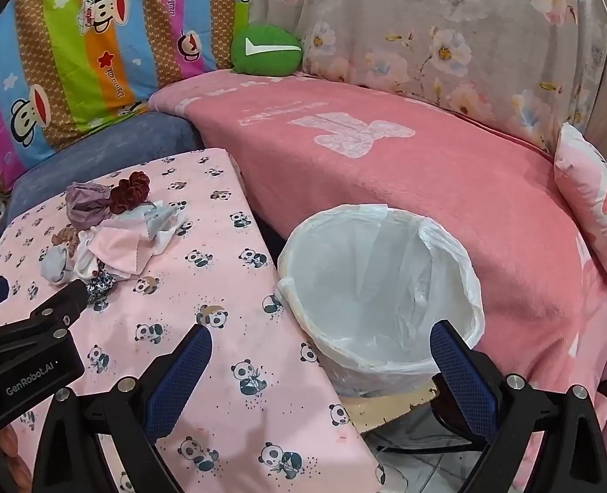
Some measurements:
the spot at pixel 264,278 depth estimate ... 12.0 in
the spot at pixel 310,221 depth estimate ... 13.8 in
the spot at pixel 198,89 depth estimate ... 34.1 in
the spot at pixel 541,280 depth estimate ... 10.5 in
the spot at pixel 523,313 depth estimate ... 11.0 in
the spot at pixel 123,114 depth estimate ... 33.1 in
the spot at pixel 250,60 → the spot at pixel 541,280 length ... 52.5 in
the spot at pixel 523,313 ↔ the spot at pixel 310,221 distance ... 13.1 in
